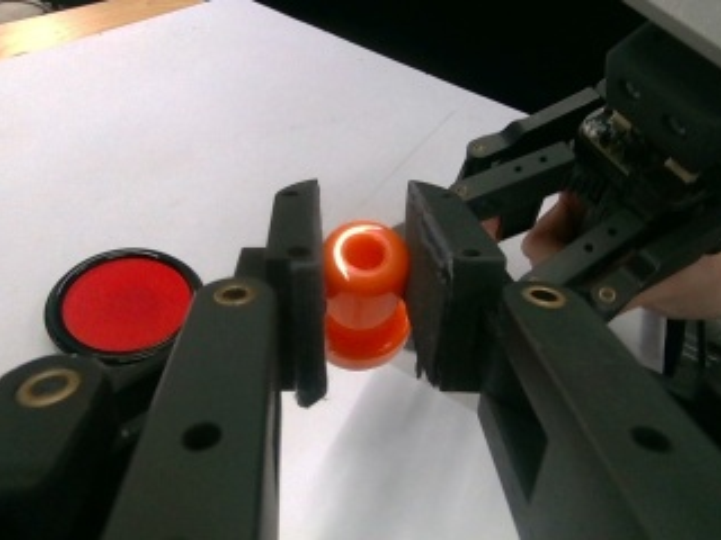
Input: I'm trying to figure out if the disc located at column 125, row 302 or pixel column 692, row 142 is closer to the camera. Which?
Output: Pixel column 692, row 142.
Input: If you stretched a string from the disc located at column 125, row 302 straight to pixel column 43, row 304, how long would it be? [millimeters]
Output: About 40 mm.
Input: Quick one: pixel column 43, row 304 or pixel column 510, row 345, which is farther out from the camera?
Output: Pixel column 43, row 304 sits farther back.
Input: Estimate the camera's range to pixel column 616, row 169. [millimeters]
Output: Approximately 177 mm.
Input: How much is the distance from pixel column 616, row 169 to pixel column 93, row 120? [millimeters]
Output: Roughly 318 mm in a straight line.
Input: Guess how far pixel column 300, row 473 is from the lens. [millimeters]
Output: Roughly 192 mm from the viewpoint.
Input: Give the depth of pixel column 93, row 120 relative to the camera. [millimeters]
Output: 324 mm from the camera.
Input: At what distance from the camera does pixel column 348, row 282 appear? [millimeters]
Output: I'd estimate 102 mm.
